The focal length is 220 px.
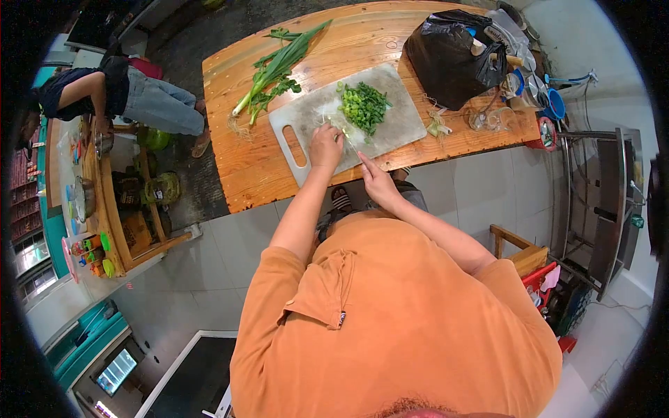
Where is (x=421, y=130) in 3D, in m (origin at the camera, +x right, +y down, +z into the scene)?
(0.232, -0.217, 0.544)

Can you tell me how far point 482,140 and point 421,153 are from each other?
228 millimetres

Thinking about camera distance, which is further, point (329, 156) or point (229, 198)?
point (229, 198)

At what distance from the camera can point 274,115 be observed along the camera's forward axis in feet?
1.85

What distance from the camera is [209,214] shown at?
152.7cm

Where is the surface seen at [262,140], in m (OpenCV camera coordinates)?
(-0.228, -0.200, 0.587)

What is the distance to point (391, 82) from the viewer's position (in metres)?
0.53

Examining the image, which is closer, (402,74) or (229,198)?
(402,74)

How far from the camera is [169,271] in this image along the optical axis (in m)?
2.00

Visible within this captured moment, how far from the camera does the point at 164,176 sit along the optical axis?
129.0 centimetres

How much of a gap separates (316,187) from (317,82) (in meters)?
0.34

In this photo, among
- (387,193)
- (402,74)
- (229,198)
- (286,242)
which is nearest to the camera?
(286,242)

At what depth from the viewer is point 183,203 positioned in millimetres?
1457

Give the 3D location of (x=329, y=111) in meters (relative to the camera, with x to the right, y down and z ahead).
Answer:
(-0.026, -0.268, 0.552)

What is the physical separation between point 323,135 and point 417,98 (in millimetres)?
317

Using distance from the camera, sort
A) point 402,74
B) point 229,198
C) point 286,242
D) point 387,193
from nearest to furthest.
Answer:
point 286,242 → point 387,193 → point 402,74 → point 229,198

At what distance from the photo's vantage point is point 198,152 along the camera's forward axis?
1300 millimetres

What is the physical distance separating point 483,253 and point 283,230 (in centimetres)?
38.5

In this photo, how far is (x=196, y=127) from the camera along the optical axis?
109.4 cm

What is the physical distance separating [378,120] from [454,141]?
0.24m

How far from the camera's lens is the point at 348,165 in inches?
22.87

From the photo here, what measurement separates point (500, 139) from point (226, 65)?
0.97 meters
